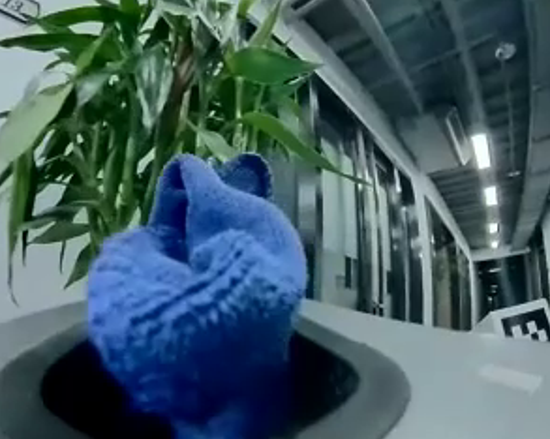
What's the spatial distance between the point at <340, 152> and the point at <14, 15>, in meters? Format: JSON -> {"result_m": 2.259}
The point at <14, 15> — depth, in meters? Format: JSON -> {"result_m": 0.469}
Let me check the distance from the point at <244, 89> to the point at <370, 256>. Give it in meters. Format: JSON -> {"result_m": 2.029}
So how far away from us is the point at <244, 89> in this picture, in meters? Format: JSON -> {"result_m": 0.467}
